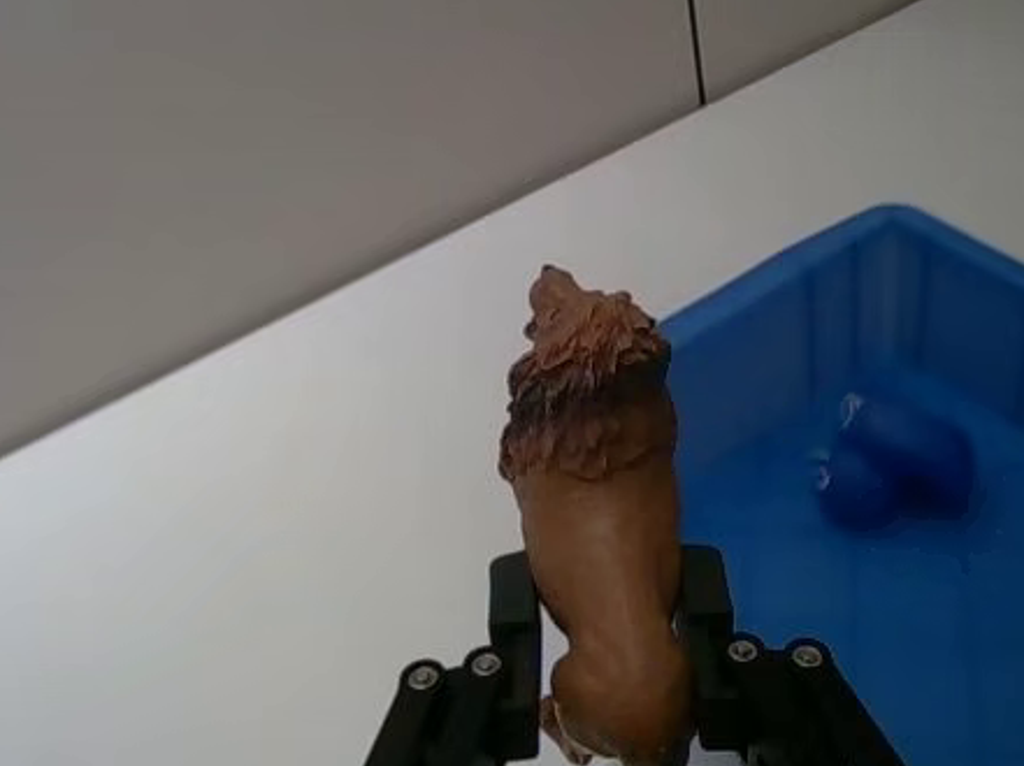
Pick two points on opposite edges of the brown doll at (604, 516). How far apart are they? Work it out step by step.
Physical size ≈ 2.8 cm
Opposite edges: (524, 521), (677, 513)
Size in the image = √((677 − 524)² + (521 − 513)²) = 153 px
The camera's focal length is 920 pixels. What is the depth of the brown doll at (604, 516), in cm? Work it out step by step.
Depth = focal length × physical size / size in the image = 920 × 2.8 / 153 = 16.8 cm
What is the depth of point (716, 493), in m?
0.331
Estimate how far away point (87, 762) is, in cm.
29.0
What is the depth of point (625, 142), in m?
0.561
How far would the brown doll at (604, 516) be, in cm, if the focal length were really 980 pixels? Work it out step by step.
Depth = focal length × physical size / size in the image = 980 × 2.8 / 153 = 17.9 cm
